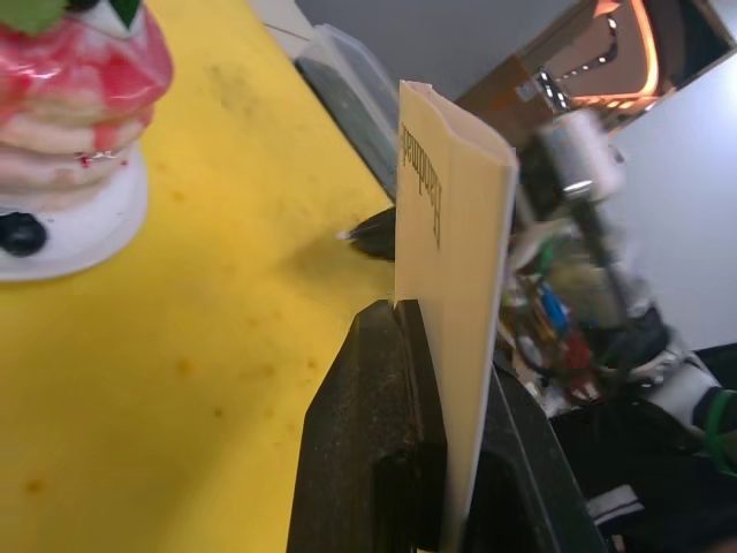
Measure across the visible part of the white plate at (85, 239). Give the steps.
Actual size ≈ 2.0 cm
Endpoints: (66, 210), (100, 262)
Size in pixels = √((100 − 66)² + (262 − 210)²) = 62 px
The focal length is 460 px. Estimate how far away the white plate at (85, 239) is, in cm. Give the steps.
Distance = focal length × actual size / size in pixels = 460 × 2.0 / 62 = 14.8 cm
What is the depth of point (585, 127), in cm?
21.9
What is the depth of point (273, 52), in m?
0.392
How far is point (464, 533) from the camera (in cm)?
5.9
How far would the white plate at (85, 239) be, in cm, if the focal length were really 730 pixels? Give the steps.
Distance = focal length × actual size / size in pixels = 730 × 2.0 / 62 = 23.5 cm
